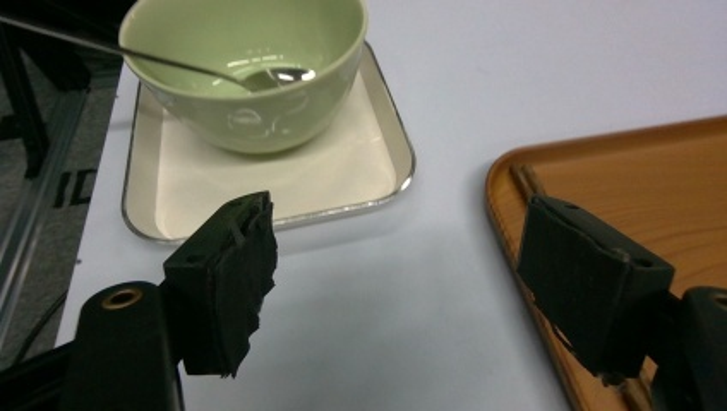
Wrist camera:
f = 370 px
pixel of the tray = 633,178
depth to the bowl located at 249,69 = 24.2 centimeters
